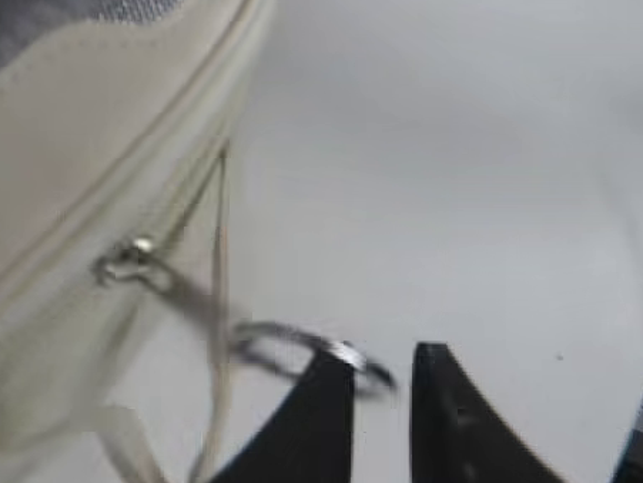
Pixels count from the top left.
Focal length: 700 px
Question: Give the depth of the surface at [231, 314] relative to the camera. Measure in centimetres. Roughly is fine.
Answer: ~26 cm

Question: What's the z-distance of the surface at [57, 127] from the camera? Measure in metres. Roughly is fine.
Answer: ~0.14 m

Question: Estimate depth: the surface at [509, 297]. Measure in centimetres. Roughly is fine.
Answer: ~27 cm

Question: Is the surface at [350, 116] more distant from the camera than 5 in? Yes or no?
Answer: yes

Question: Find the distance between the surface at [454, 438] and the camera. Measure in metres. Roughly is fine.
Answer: ~0.09 m

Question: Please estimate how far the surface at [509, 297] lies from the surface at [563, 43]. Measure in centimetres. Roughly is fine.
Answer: ~13 cm

